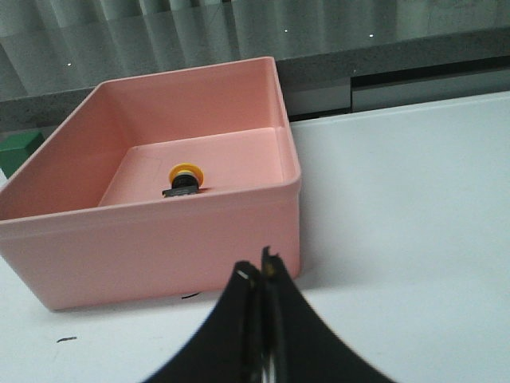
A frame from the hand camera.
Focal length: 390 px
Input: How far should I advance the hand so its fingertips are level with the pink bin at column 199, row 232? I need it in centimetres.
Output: The pink bin at column 199, row 232: 15.7 centimetres.
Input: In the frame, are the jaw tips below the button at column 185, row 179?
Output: Yes.
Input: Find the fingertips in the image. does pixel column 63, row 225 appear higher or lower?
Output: In the image, pixel column 63, row 225 appears higher than the fingertips.
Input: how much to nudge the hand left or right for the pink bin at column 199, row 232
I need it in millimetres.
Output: About 43 millimetres to the left.
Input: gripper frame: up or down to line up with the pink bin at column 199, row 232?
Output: Shift down.
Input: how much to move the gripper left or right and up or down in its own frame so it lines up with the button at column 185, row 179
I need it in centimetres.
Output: It's 7.8 centimetres to the left and 7.4 centimetres down.
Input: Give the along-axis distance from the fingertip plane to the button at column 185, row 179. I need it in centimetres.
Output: About 29.8 centimetres along the axis.
